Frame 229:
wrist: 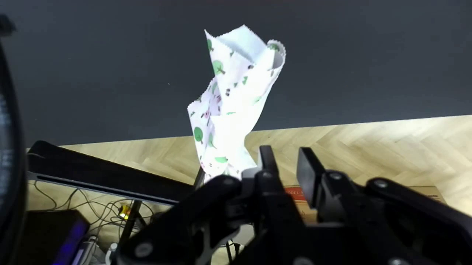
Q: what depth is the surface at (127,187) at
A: 16.2 inches
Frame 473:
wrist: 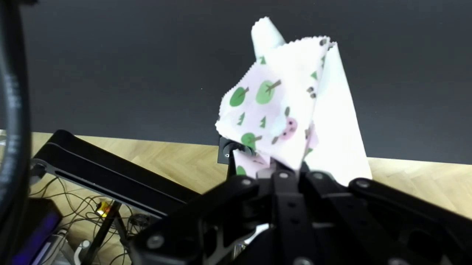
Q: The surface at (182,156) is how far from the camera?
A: 65.4 inches
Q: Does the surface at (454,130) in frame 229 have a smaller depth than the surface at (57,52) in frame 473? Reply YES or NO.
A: NO
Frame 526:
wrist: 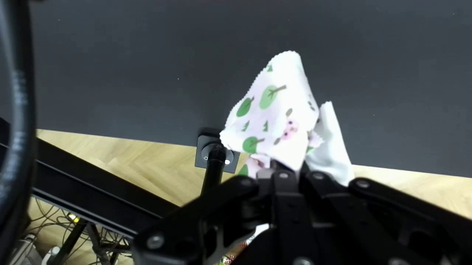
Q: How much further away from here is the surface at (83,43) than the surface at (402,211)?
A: 10.7 inches
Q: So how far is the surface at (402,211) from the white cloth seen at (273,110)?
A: 3.2 inches
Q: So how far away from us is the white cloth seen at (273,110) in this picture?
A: 6.1 inches
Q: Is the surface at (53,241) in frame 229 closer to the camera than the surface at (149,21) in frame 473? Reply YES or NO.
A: NO
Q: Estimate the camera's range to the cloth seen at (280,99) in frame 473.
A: 6.0 inches
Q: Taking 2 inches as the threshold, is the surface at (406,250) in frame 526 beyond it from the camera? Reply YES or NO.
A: YES
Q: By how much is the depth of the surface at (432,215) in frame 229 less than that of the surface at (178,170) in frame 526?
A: 60.0 inches
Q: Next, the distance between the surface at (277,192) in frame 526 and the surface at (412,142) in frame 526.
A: 16.9 inches
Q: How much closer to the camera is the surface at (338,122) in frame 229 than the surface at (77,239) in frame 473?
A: 71.7 inches
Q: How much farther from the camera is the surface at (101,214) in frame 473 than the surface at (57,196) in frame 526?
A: 58.9 inches
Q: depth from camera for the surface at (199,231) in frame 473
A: 3.6 inches
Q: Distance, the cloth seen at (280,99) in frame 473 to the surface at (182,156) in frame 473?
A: 61.3 inches
